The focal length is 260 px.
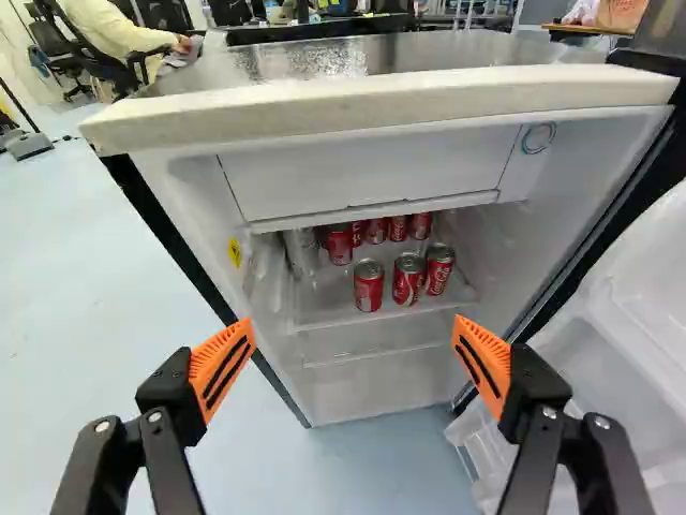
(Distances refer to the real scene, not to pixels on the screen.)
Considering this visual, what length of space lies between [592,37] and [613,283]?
3.076m

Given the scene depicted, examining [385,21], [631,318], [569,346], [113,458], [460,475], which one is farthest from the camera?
[385,21]

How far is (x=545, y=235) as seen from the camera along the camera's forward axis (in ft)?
1.122

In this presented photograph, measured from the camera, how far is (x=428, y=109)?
0.180 metres

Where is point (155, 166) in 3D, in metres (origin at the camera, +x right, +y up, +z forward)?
(-0.140, 0.071, 0.180)

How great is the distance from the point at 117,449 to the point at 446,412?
82.1 centimetres

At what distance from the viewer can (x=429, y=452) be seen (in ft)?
2.215

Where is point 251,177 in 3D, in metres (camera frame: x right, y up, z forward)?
(-0.109, 0.096, 0.274)

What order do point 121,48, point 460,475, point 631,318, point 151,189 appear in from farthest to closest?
point 121,48, point 460,475, point 631,318, point 151,189

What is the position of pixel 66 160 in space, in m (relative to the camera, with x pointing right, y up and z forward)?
(-2.657, 0.994, 2.293)

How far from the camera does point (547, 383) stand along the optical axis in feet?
0.364

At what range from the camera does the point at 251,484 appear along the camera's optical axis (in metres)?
0.640

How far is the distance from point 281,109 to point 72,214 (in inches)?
91.38

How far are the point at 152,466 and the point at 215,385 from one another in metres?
0.049

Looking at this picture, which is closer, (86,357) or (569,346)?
(569,346)

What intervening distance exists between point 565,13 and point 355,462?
3415 millimetres

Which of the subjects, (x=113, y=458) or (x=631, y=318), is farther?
(x=631, y=318)

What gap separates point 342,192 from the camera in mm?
307

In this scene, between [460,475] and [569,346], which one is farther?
[460,475]

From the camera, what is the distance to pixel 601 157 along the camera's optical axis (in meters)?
0.255

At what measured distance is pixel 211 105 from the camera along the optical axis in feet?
0.535

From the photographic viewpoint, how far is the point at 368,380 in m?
0.778

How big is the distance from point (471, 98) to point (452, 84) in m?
0.016
